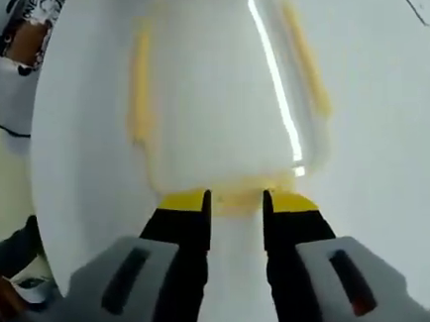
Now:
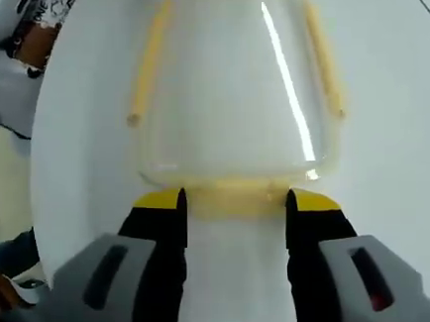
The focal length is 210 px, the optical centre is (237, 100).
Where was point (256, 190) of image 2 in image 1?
[248, 188]
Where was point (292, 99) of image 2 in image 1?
[280, 103]
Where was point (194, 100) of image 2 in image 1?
[188, 105]
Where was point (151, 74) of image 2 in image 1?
[145, 80]
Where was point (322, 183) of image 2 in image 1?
[309, 181]
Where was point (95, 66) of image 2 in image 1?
[89, 72]
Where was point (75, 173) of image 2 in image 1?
[77, 178]
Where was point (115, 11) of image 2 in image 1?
[106, 14]
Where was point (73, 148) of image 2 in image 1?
[73, 153]
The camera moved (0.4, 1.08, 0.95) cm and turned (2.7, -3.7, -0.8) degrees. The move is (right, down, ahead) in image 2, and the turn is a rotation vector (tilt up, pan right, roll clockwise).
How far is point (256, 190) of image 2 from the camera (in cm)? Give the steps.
Match in image 1: (248, 188)
Lens distortion: too large to triangulate
Depth ≈ 12.5 cm
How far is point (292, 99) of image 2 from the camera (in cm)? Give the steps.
Match in image 1: (280, 103)
Lens distortion: small
Without the rotation = (280, 103) rotated by (-2.7, 3.7, 0.8) degrees = (294, 114)
Parallax in y = 114 - 99 = 15 px
Pixels from centre = 114 - 100 = 14 px
Depth = (focal length · move down - pixels from centre · move ahead) / parallax = (210 · 1.08 - 14 · 0.95) / 15 = (226.8 - 13.3) / 15 = 213.5 / 15 = 14.2 cm
